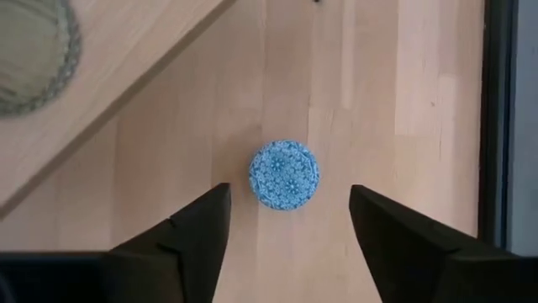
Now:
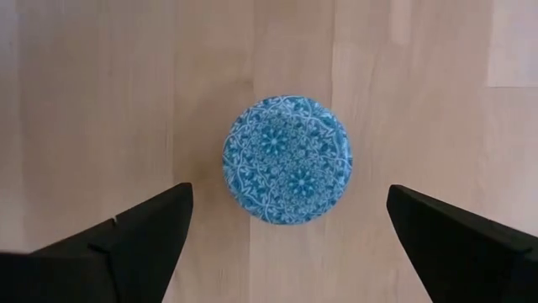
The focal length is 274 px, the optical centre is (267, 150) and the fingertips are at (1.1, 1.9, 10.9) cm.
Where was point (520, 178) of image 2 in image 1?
[415, 186]
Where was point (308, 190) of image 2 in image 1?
[296, 191]
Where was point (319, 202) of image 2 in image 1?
[301, 197]
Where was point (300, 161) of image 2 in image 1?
[291, 175]
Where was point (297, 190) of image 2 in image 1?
[289, 191]
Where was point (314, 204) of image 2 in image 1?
[299, 198]
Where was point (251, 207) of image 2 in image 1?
[265, 200]
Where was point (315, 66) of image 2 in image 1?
[298, 119]
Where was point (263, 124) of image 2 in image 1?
[272, 155]
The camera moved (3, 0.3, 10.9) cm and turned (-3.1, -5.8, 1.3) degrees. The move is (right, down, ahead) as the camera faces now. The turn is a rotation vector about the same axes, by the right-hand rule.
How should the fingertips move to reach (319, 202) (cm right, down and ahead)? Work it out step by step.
Match in image 1: (301, 197)
Lens distortion: small
With the camera's turn undone = (301, 197) rotated by (3.1, 5.8, -1.3) degrees = (330, 181)
Disparity in y = 181 - 202 = -21 px
Pixels from centre = 181 - 150 = 31 px
Depth = (focal length * move down - pixels from centre * move ahead) / disparity = (274 * 0.3 - 31 * 10.9) / (-21) = (82.2 - 337.9) / (-21) = -255.7 / (-21) = 12.2 cm
Right of the camera = (x - centre x) * depth / focal length = (319 - 267) * 12.2 / 274 = 2.3 cm
Down from the camera = (y - centre y) * depth / focal length = (202 - 150) * 12.2 / 274 = 2.3 cm
From the fingertips = (right, down, depth) - fingertips = (2.3, 2.3, 12.2) - (1.1, 1.9, 10.9) = (1.2, 0.4, 1.3) cm
If I closed now, would that point be between the fingertips? maybe
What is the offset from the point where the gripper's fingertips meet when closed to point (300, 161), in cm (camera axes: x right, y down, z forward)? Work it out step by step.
Match in image 1: (291, 175)
Lens distortion: small
With the camera's turn undone = (291, 175) rotated by (3.1, 5.8, -1.3) degrees = (320, 159)
Disparity in x = 320 - 300 = 20 px
Pixels from centre = 320 - 267 = 53 px
Depth = (focal length * move right - pixels from centre * move ahead) / disparity = (274 * 3 - 53 * 10.9) / 20 = (822 - 577.7) / 20 = 244.3 / 20 = 12.2 cm
Right of the camera = (x - centre x) * depth / focal length = (300 - 267) * 12.2 / 274 = 1.5 cm
Down from the camera = (y - centre y) * depth / focal length = (161 - 150) * 12.2 / 274 = 0.5 cm
From the fingertips = (right, down, depth) - fingertips = (1.5, 0.5, 12.2) - (1.1, 1.9, 10.9) = (0.4, -1.4, 1.3) cm
If I closed now, would that point be between the fingertips? no
